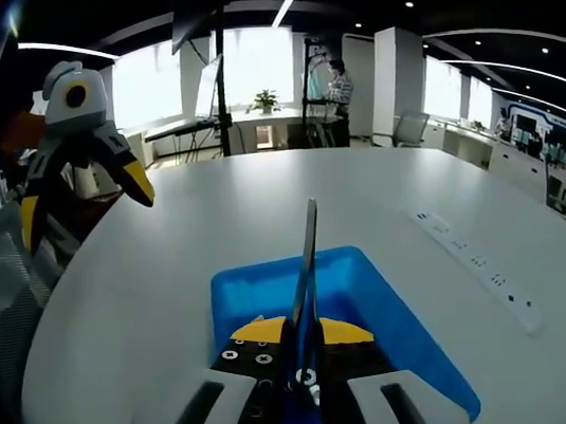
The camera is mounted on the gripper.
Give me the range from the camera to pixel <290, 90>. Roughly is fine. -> 3.75 m
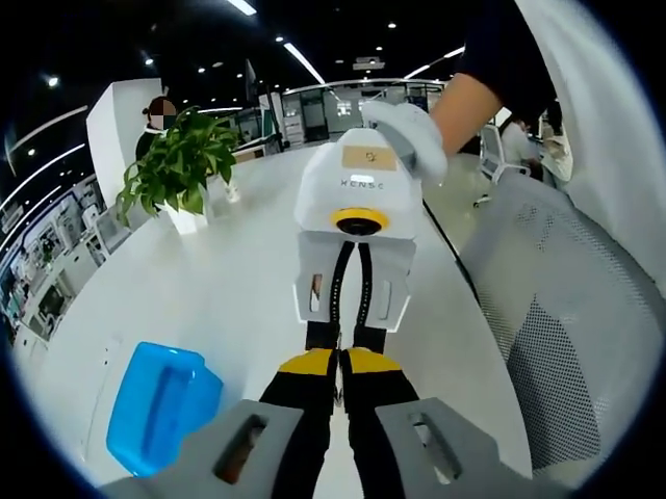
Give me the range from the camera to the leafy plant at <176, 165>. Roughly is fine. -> 0.36 m
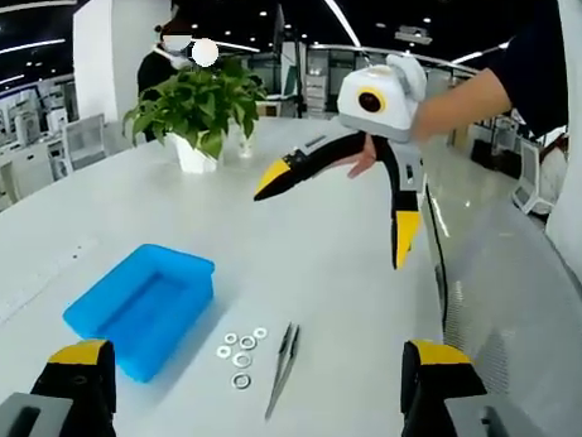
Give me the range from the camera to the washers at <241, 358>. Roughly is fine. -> 0.25 m
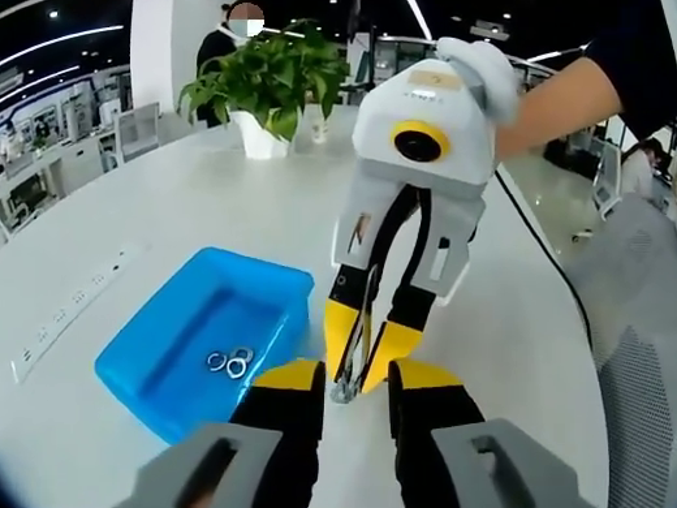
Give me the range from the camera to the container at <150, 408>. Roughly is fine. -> 0.16 m
